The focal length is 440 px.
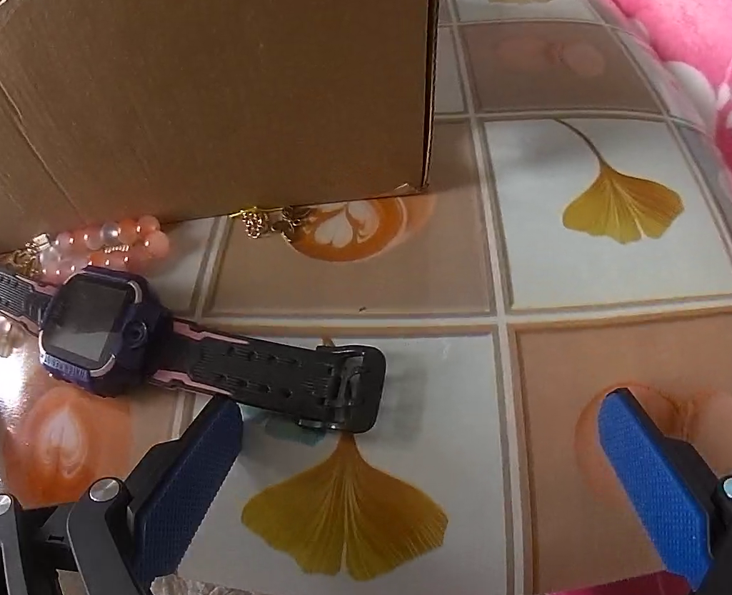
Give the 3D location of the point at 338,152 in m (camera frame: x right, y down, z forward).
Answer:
(-0.010, -0.047, 0.138)

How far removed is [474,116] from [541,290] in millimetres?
90

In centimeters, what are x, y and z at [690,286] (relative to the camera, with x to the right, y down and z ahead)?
(11.0, -0.2, 12.0)

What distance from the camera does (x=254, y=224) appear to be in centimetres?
15.6

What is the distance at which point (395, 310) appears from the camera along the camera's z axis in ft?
0.441

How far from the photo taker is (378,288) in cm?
13.9

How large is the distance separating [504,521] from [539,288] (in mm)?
72

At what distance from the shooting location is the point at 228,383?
0.398ft

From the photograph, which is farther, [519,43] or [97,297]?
[519,43]

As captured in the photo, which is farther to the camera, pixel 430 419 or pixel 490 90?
pixel 490 90

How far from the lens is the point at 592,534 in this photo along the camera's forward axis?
0.304ft

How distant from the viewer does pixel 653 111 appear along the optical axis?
16.3cm

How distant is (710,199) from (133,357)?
219 millimetres

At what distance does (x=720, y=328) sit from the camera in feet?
0.362

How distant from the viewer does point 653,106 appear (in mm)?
165

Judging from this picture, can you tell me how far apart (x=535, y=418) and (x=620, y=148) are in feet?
0.398

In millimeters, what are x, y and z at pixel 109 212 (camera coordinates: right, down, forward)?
(-104, -32, 153)

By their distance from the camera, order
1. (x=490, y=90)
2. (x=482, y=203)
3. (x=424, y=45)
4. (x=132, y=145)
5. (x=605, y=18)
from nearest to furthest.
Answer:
(x=424, y=45), (x=132, y=145), (x=482, y=203), (x=490, y=90), (x=605, y=18)

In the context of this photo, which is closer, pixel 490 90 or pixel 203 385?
pixel 203 385

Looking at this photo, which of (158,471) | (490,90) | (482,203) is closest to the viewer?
(158,471)

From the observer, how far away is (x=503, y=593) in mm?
90

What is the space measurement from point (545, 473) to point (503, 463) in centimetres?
1.2

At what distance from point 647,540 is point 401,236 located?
4.89 inches
